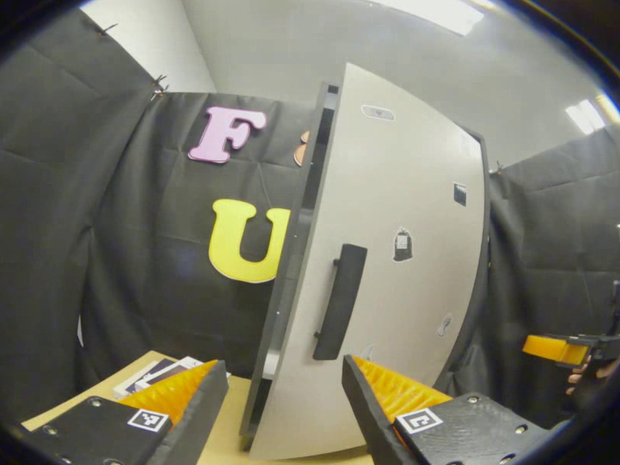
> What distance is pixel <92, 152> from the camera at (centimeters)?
Maybe 65.7 cm.
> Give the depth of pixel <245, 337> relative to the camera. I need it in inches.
Looks like 26.7 in.
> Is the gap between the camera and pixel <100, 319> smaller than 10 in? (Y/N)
N
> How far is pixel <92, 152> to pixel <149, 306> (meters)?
~0.752 m
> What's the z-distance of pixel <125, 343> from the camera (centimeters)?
Looks like 58.8 cm.
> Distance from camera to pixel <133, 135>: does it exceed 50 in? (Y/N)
N
